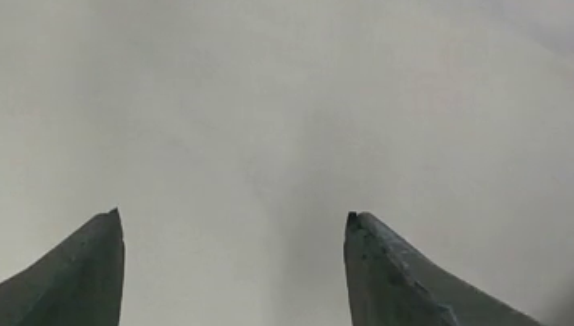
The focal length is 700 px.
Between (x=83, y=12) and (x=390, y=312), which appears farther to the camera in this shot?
(x=83, y=12)

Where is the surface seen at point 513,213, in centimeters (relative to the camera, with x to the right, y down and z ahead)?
(8.0, 1.8, 25.4)

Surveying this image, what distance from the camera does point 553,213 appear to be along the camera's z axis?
0.255 meters

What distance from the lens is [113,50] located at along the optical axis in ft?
0.806

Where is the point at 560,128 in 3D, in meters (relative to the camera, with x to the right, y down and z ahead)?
(0.097, -0.012, 0.256)

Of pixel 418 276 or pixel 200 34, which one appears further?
pixel 200 34

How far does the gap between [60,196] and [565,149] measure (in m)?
0.181

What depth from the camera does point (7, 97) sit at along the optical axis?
24.2 centimetres

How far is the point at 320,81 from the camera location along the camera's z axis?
0.821 feet

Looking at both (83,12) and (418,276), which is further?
(83,12)

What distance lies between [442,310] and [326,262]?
0.513 feet

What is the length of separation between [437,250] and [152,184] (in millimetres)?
104

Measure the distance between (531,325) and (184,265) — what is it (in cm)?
17.0

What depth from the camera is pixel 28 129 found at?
243 mm

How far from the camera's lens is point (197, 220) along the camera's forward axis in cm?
24.6

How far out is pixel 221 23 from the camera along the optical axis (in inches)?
9.78

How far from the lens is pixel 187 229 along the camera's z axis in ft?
0.805

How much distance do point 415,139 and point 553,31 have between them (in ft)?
0.210

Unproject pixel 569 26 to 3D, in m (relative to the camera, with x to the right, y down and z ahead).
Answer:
(0.102, -0.049, 0.257)

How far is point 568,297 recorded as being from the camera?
0.254m

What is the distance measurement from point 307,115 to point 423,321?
16.5cm
